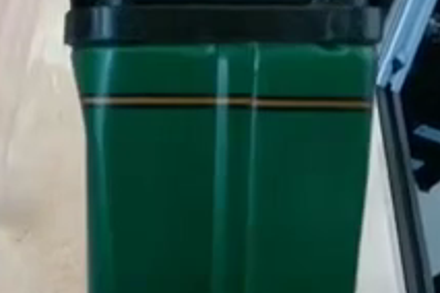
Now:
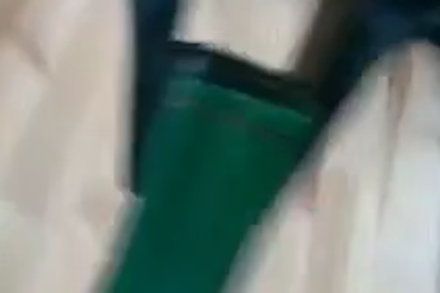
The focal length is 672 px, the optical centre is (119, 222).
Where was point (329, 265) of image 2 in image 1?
hidden
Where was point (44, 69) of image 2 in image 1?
out of view
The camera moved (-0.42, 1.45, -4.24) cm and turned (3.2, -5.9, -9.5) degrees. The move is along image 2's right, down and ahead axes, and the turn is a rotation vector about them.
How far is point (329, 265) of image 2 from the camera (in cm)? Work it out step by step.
In image 1: hidden, so can't triangulate
Depth ~ 38.9 cm
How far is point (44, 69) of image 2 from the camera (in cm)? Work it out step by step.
In image 1: out of view, so can't triangulate
Depth ~ 37.9 cm
